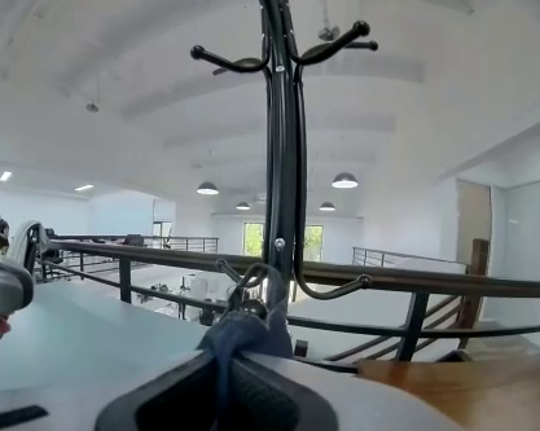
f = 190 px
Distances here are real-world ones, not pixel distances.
Now find how far the spot at (x=369, y=123) is from the spot at (x=328, y=124). No need to be exact.

0.8 m

Now find how far the spot at (x=284, y=256) is from the spot at (x=282, y=183). No need to be exact.

0.1 m

Now find how far the spot at (x=145, y=97) is from the spot at (x=240, y=108). No need to be exact.

1.8 m

Estimate the distance from the camera to the spot at (x=343, y=157). No need to be exact.

5.1 m

Who is nearer to the camera, the spot at (x=240, y=108) or the spot at (x=284, y=256)?

The spot at (x=284, y=256)

The spot at (x=328, y=124) and the spot at (x=282, y=183): which of them is farther from the lens?

The spot at (x=328, y=124)

closer one? the spot at (x=145, y=97) / the spot at (x=369, y=123)

The spot at (x=145, y=97)

